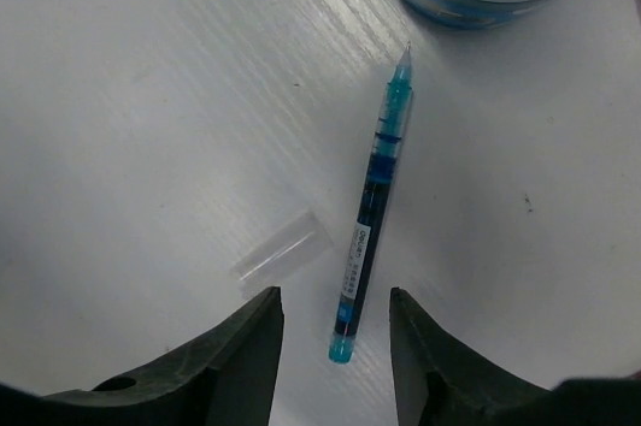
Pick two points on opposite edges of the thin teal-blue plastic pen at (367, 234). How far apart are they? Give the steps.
True span ~ 12.3 cm
Endpoints: (339, 362), (409, 45)
Span in pixels = sqrt((409 - 339)**2 + (362 - 45)**2) = 325 px
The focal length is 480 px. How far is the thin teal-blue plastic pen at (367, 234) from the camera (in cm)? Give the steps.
Distance from the camera = focal length * true span / span in pixels = 480 * 12.3 / 325 = 18.2 cm
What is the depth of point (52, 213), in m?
0.19
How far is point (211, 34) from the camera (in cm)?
16.4
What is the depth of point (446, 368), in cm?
8.3
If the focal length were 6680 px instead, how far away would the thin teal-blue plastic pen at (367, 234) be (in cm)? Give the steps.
Distance from the camera = focal length * true span / span in pixels = 6680 * 12.3 / 325 = 252.8 cm
